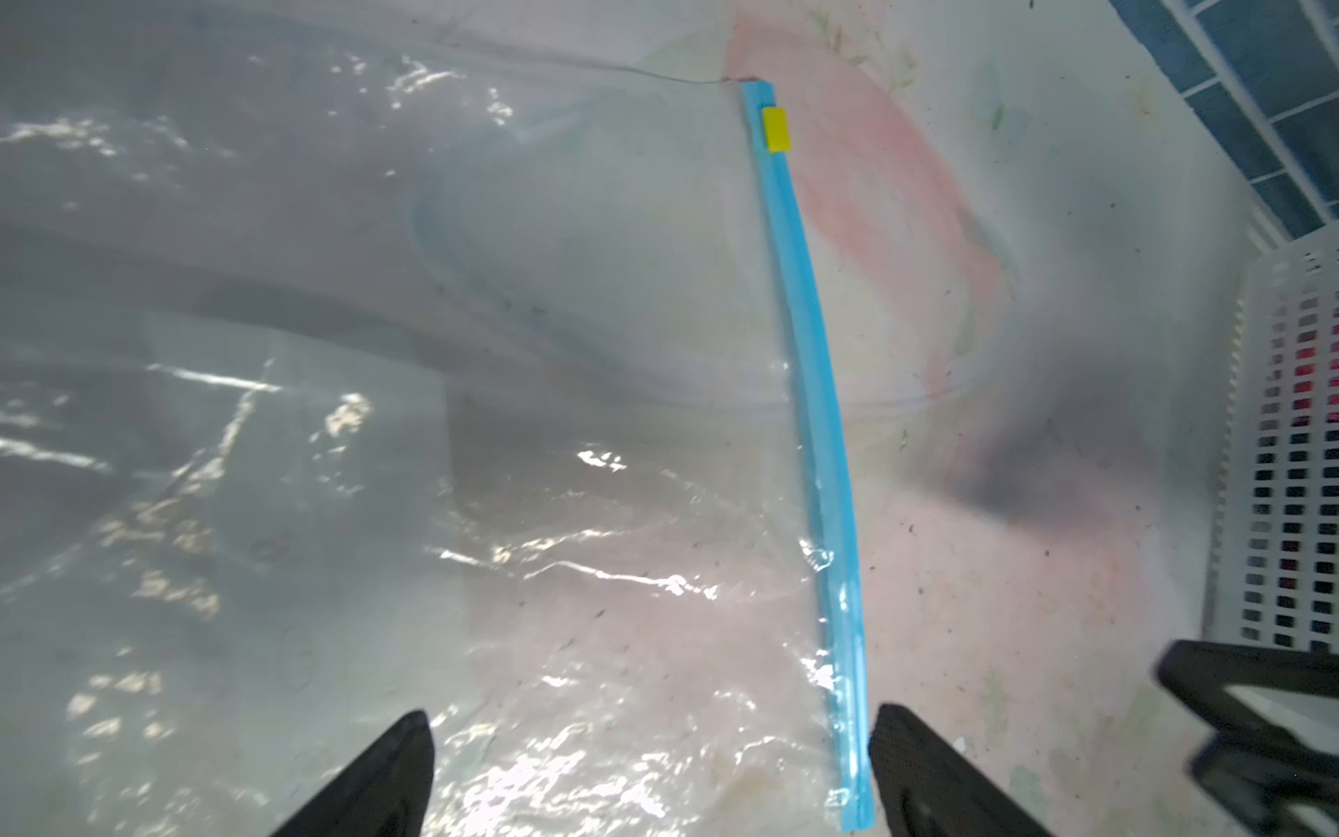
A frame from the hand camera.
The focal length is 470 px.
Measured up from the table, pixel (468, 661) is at 0 millimeters.
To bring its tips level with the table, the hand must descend 56 millimeters.
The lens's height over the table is 144 millimeters.
